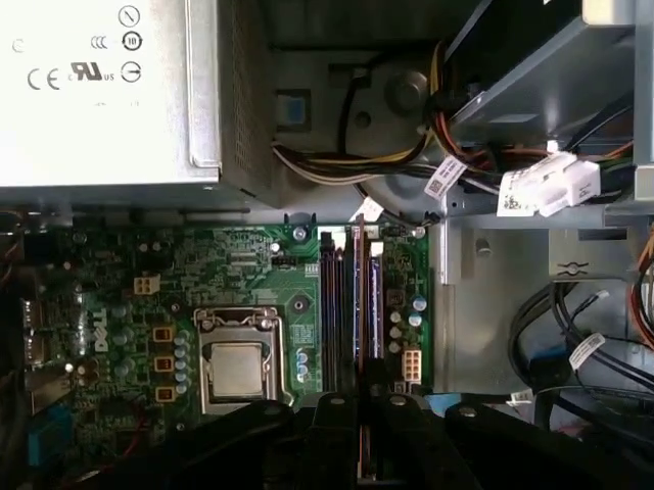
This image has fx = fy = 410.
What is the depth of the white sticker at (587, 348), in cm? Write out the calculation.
Real size ≈ 2.3 cm
Edge pixels: (571, 364), (601, 335)
Size in the image = √((601 − 571)² + (364 − 335)²) = 42 px
Distance from the camera = focal length × real size / size in the image = 410 × 2.3 / 42 = 22.5 cm
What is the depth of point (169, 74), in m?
0.099
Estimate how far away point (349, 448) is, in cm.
8.7
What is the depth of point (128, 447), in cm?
24.8
